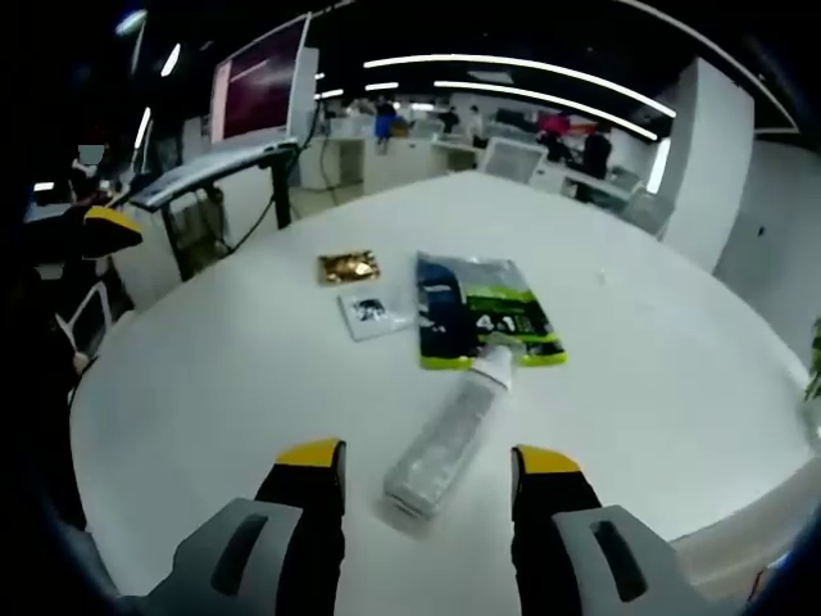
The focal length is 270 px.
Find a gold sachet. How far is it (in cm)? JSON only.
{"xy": [348, 267], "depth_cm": 27.0}
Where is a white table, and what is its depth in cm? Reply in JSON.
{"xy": [220, 411], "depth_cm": 13.3}
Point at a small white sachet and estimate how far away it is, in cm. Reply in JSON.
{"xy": [372, 312], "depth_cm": 22.0}
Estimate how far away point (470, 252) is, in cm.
32.6
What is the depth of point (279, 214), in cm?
52.9
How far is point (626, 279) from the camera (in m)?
0.339
